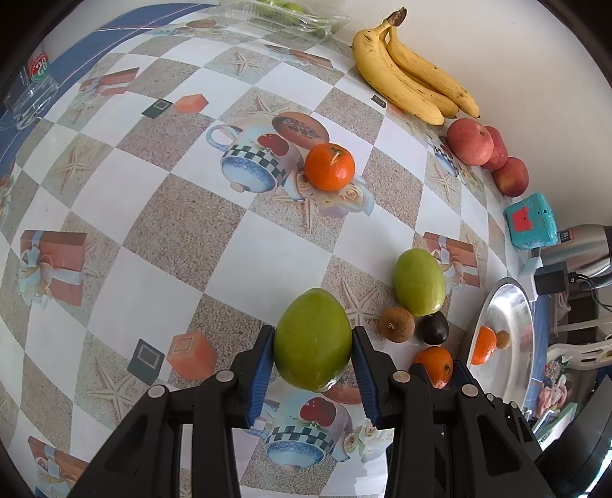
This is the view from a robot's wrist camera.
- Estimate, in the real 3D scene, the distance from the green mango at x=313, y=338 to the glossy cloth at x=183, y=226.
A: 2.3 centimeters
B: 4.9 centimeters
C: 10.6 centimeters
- C
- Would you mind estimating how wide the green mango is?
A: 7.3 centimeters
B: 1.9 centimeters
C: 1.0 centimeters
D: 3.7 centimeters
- D
